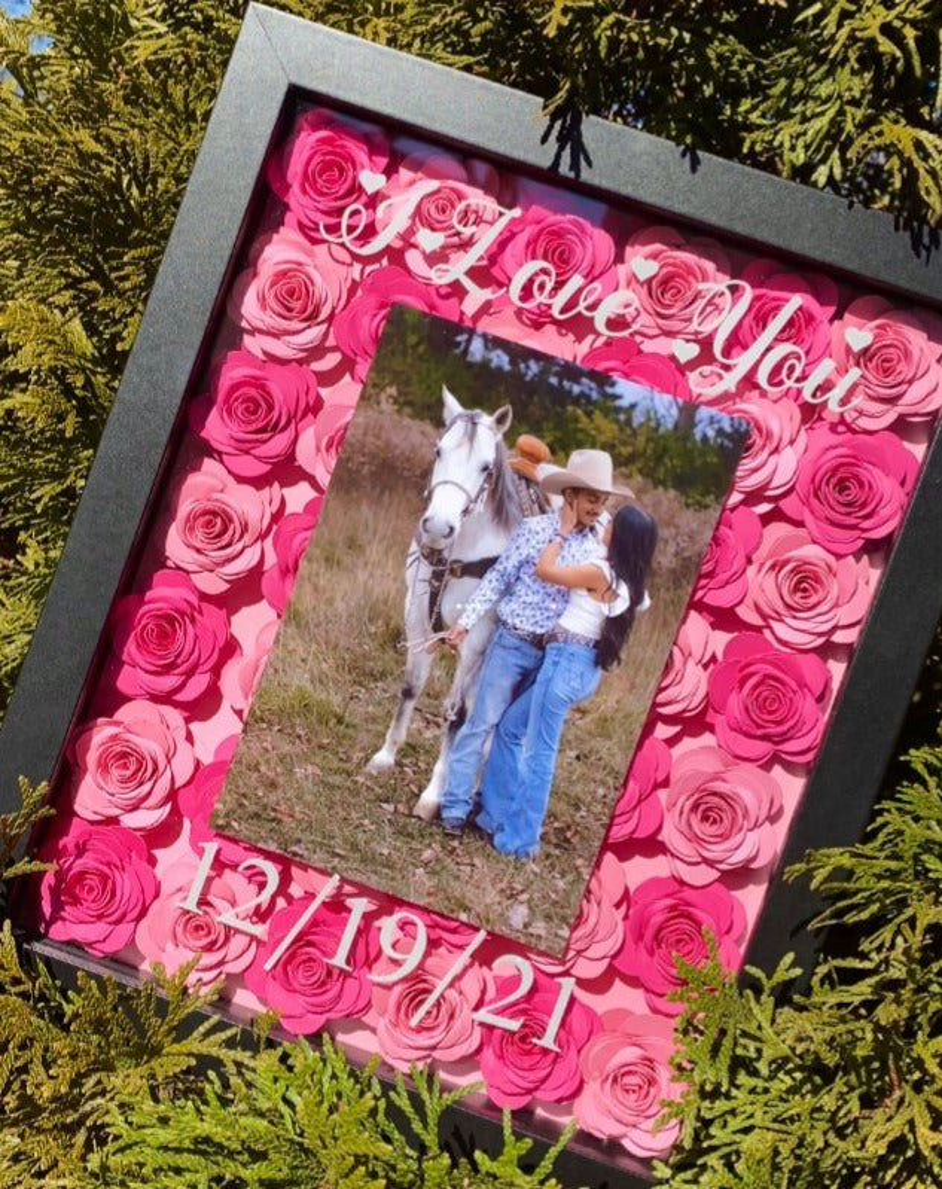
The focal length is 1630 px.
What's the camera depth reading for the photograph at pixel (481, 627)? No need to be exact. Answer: 445 millimetres.
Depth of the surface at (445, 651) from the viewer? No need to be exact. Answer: 446 millimetres.
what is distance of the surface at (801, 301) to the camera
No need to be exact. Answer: 442 millimetres.
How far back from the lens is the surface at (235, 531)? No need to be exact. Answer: 444 millimetres.
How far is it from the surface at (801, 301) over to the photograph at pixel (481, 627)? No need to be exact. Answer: 124 millimetres.
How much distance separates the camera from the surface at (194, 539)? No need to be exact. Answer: 444 millimetres.
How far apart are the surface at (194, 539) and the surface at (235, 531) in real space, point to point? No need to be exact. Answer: 12 millimetres.
